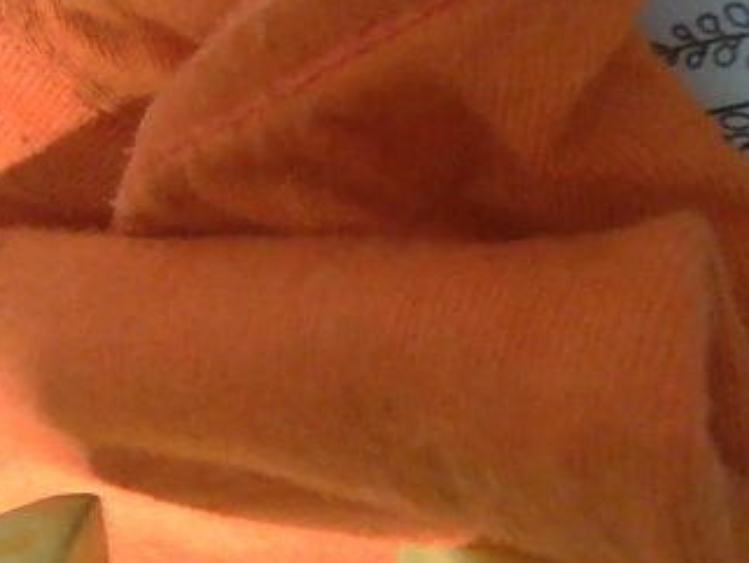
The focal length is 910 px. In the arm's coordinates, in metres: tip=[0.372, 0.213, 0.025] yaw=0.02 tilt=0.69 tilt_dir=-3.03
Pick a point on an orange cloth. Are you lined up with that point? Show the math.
Orange cloth: pixel (260, 232)
Where the gripper would land if lowered vertically: (267, 530)
Gap right in the image ≈ -0.004 m
Gap up in the image ≈ 0.032 m
Image right, in the arm's axes = (cos(yaw), sin(yaw)) = (cos(0.02), sin(0.02)) = (1.000, 0.020)
Image up, in the arm's axes = (-sin(yaw), cos(yaw)) = (-0.020, 1.000)
Move = gap right · image right + gap up · image up = -0.004 · (1.000, 0.020) + 0.032 · (-0.020, 1.000) = (-0.005, 0.032) m
New position = tip + move = (0.372, 0.213) + (-0.005, 0.032) = (0.367, 0.245) m
Length of the move = √((-0.005)² + 0.032²) = 0.032 m
Lined up (within 0.02 m)? 0.032 ≥ 0.02, so no
